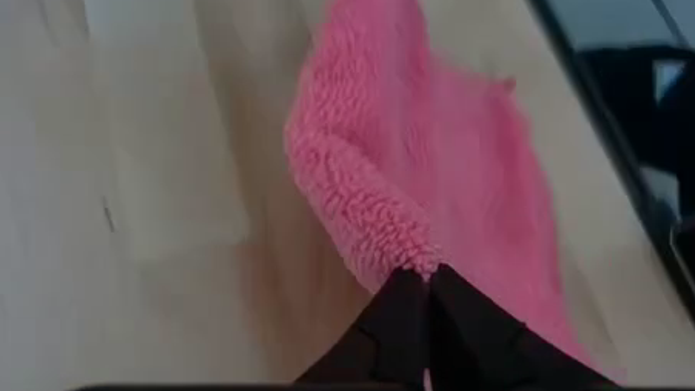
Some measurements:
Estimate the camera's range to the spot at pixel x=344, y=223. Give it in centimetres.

12.0 centimeters

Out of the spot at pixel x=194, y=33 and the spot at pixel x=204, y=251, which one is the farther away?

the spot at pixel x=194, y=33

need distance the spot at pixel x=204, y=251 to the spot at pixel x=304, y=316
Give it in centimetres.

4.4 centimeters

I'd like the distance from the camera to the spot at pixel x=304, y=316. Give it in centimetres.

18.9 centimeters

